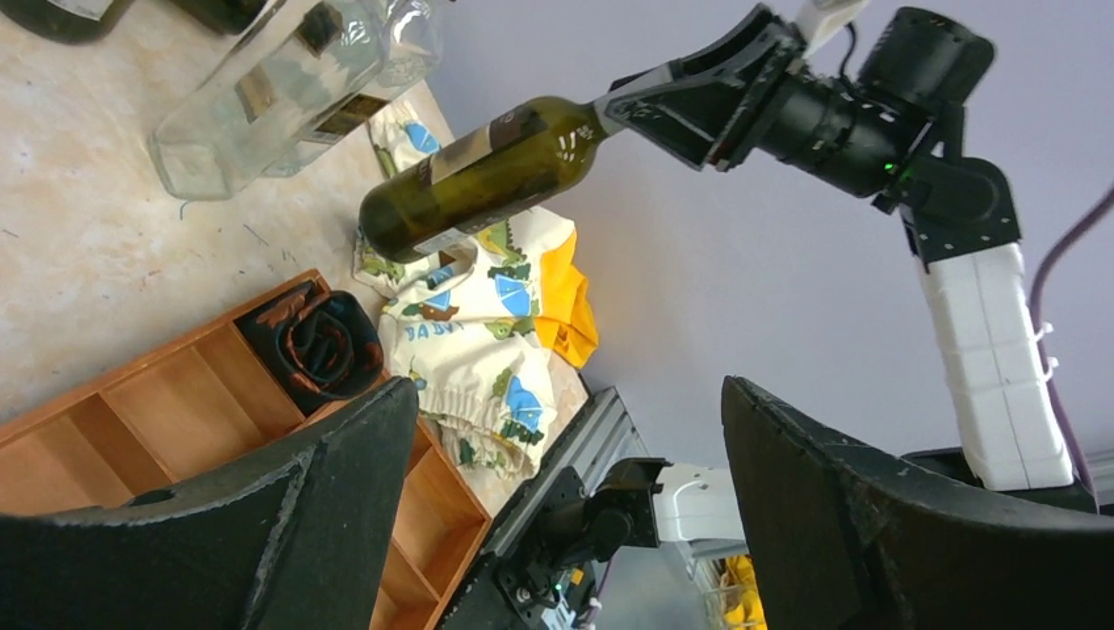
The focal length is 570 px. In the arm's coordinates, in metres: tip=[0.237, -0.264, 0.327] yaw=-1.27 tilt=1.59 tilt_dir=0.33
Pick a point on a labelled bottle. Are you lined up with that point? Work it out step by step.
Labelled bottle: pixel (400, 38)
Where the gripper would land if lowered straight down: (84, 597)
Offset right in the picture ≈ -0.042 m (as if seen from straight overhead; perspective puts the point's pixel right of the landing spot)
Offset up in the picture ≈ 0.313 m
Picture right, in the arm's axes = (cos(yaw), sin(yaw)) = (cos(-1.27), sin(-1.27)) = (0.296, -0.955)
Picture up, in the arm's axes = (-sin(yaw), cos(yaw)) = (0.955, 0.296)
Move = offset right × picture right + offset up × picture up = -0.042 × (0.296, -0.955) + 0.313 × (0.955, 0.296) = (0.286, 0.133) m
Goal = tip + move = (0.237, -0.264) + (0.286, 0.133) = (0.523, -0.131) m
Length of the move = √(0.286² + 0.133²) = 0.315 m
Lined up (within 0.02 m)? 0.315 ≥ 0.02, so no
